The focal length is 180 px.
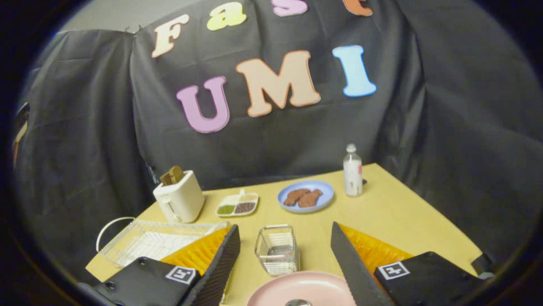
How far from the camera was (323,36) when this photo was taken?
758 mm

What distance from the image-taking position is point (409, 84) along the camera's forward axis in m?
0.698

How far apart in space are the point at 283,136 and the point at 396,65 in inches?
29.64

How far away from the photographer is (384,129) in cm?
80.3

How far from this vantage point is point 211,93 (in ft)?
3.006

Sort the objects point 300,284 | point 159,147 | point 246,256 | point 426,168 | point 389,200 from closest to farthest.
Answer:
1. point 300,284
2. point 246,256
3. point 389,200
4. point 426,168
5. point 159,147

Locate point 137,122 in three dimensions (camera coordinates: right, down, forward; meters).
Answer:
(-0.913, -0.239, 0.992)

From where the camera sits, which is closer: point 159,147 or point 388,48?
point 388,48

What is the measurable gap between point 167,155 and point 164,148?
0.182ft

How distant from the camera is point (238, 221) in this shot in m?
0.583

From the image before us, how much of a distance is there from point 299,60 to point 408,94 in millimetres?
602

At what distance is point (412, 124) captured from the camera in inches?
28.95

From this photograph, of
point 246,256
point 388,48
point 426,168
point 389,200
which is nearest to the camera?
point 246,256

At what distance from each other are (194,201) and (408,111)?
112.5 cm

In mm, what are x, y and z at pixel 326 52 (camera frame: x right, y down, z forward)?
(269, -591, 782)

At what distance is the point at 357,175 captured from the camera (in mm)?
538

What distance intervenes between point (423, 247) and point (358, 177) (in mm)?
334

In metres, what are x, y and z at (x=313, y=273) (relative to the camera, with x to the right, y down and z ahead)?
(0.077, 0.271, 0.281)

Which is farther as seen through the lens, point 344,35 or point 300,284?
point 344,35

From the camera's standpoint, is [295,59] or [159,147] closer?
[295,59]

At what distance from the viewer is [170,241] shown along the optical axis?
47.7 cm

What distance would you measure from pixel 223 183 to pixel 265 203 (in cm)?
46.8

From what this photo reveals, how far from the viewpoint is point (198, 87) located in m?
0.914
